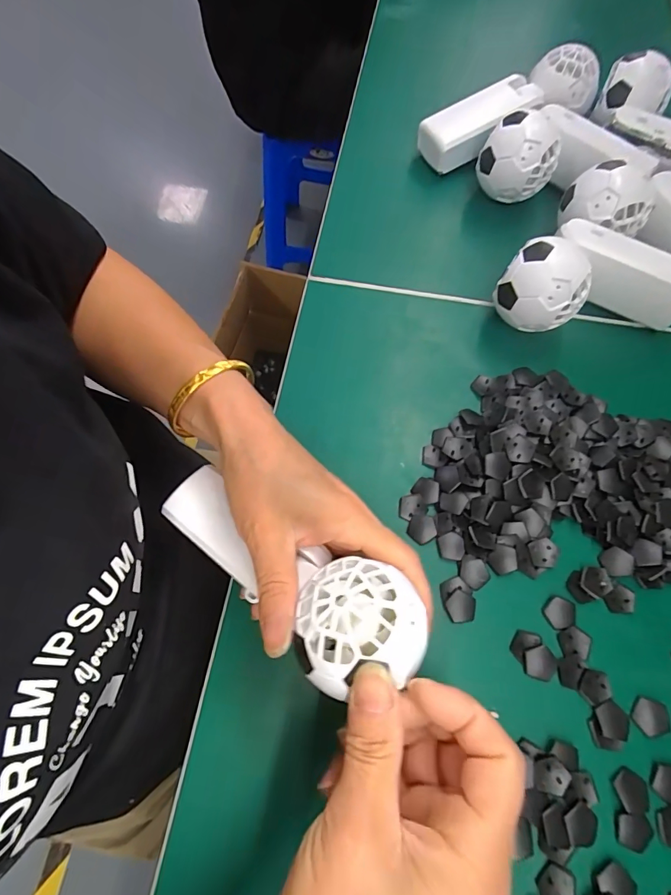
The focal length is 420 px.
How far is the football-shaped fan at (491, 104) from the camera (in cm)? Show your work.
Edge pixels: (424, 159), (599, 64)
Actual size ≈ 18.0 cm
Size in the image = √((599 - 424)² + (159 - 64)²) = 199 px
Distance = focal length · actual size / size in the image = 420 · 18.0 / 199 = 38.0 cm
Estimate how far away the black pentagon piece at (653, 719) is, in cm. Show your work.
Edge pixels: (651, 698), (651, 738)
Actual size ≈ 2.2 cm
Size in the image = 738 - 698 = 40 px
Distance = focal length · actual size / size in the image = 420 · 2.2 / 40 = 23.1 cm
